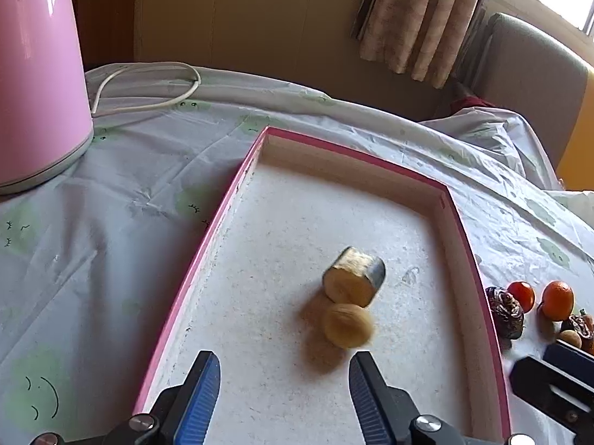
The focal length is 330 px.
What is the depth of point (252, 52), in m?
1.156
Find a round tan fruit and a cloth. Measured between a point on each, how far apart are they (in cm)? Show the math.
Round tan fruit: at (347, 323), depth ≈ 17.9 cm
Cloth: at (19, 271), depth ≈ 17.8 cm
Gap across the image ≈ 22.0 cm
Depth gap = 17.9 − 17.8 = 0.1 cm
Total distance = √(gap across the image² + depth gap²) = √(22.0² + 0.1²) = 22.0 cm
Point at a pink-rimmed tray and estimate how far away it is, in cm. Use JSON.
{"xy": [255, 253], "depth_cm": 22.0}
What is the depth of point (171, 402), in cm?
8.5
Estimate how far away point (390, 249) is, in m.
0.254
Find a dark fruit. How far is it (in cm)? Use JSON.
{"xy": [505, 311], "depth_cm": 21.0}
